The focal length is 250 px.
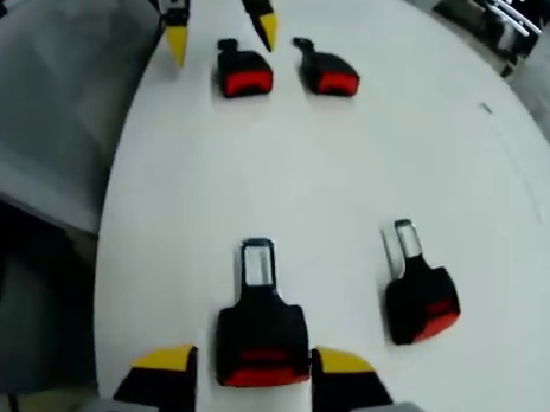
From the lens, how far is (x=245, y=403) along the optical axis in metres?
0.113

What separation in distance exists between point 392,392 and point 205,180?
8.13 inches

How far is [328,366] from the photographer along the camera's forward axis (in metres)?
0.081

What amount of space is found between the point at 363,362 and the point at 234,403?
0.086m

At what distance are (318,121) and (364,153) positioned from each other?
0.052m

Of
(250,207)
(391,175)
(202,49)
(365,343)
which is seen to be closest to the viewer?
(365,343)

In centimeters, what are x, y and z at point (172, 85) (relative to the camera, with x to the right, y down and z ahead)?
(-10.8, -13.8, 24.0)

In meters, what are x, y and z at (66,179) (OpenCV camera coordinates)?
(-0.158, -0.028, 0.145)

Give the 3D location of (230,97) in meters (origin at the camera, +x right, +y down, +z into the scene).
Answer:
(-0.041, -0.109, 0.231)

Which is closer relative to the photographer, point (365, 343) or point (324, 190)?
point (365, 343)

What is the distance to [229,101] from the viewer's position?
23.0 centimetres

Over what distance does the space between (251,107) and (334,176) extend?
10.3cm

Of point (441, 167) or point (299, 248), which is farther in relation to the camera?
point (441, 167)

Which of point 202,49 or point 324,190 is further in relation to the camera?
point 202,49

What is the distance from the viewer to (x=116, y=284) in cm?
13.7

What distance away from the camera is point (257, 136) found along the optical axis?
0.685ft

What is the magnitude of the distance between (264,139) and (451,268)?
0.637 ft

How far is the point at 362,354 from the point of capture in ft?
0.442

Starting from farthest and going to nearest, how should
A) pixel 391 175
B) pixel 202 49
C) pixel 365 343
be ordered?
pixel 202 49
pixel 391 175
pixel 365 343

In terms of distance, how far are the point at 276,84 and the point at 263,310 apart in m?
0.229

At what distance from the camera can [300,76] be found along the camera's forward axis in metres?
0.265

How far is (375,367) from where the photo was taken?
0.131m

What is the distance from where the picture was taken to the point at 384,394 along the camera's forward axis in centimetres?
5.9
